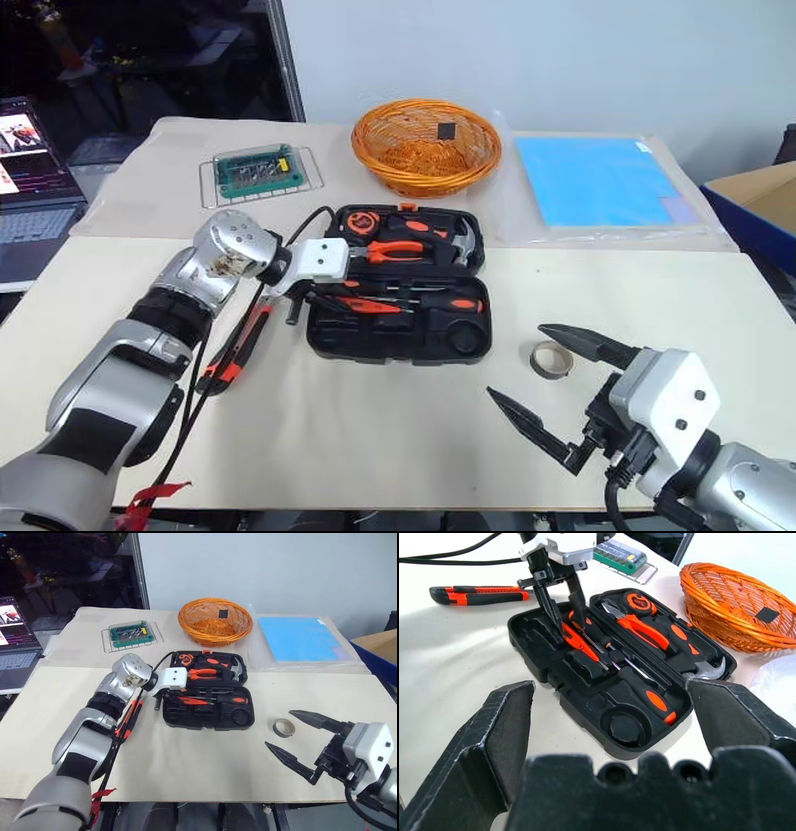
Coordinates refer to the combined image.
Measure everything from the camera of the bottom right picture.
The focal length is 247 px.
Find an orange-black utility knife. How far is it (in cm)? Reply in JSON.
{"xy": [483, 594], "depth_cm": 35.6}
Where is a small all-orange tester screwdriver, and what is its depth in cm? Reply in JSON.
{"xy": [574, 639], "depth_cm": 33.2}
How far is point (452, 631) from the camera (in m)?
0.314
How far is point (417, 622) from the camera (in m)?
0.310
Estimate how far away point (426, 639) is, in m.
0.295
